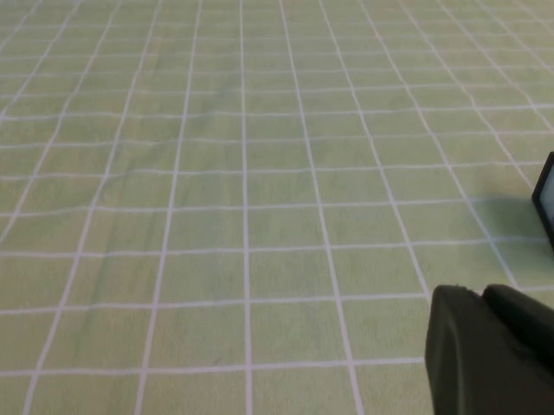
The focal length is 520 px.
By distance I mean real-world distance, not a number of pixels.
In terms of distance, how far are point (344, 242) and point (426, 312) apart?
0.07 metres

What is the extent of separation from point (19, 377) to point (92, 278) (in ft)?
0.22

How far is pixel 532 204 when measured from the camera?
0.35 meters

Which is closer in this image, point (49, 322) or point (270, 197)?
point (49, 322)

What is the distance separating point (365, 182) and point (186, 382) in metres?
0.19

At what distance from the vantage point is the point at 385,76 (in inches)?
19.71

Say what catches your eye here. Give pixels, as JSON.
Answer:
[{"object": "glasses case", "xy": [545, 194]}]

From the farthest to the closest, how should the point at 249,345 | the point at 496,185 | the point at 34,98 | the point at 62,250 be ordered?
the point at 34,98, the point at 496,185, the point at 62,250, the point at 249,345

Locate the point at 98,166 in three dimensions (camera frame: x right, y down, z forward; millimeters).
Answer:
(-129, -36, 386)

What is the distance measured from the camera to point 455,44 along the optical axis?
0.56 metres

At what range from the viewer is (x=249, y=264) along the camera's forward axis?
0.31 m

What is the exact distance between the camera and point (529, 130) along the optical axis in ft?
1.38

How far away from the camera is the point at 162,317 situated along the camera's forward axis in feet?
0.91

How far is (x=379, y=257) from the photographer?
310mm

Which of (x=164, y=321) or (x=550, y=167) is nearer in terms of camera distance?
(x=164, y=321)

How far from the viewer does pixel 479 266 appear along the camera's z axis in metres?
0.30

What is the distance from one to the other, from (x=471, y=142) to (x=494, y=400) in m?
0.37

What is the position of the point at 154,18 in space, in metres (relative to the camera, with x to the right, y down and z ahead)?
(-0.140, -0.232, 0.620)
